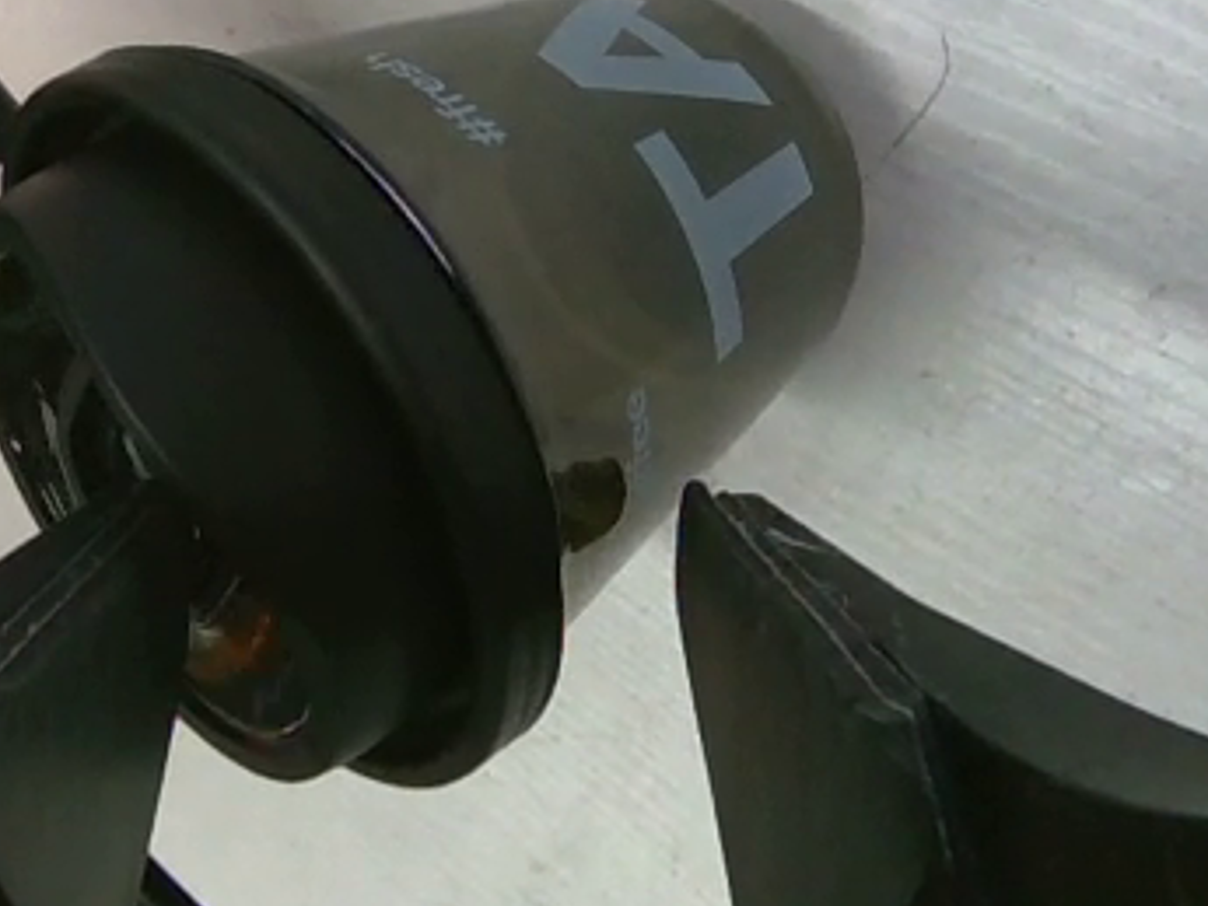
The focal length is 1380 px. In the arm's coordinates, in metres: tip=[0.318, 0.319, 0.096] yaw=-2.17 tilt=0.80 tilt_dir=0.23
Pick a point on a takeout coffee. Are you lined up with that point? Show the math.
Takeout coffee: at (484, 274)
Where the gripper would land if lowered vertically: (772, 225)
Error right in the picture ~ 0.011 m (as if seen from straight overhead; perspective puts the point's pixel left of the landing spot)
Error up in the picture ~ 0.022 m (as if seen from straight overhead; perspective puts the point's pixel below the landing spot)
Picture right, in the arm's axes = (cos(yaw), sin(yaw)) = (cos(-2.17), sin(-2.17)) = (-0.564, -0.826)
Picture up, in the arm's axes = (-sin(yaw), cos(yaw)) = (0.826, -0.564)
Move = error right * picture right + error up * picture up = 0.011 * (-0.564, -0.826) + 0.022 * (0.826, -0.564) = (0.012, -0.021) m
Target = tip + move = (0.318, 0.319) + (0.012, -0.021) = (0.330, 0.298) m
Length of the move = sqrt(0.012**2 + (-0.021)**2) = 0.024 m
Lined up (within 0.02 m)? 0.024 >= 0.02, so no
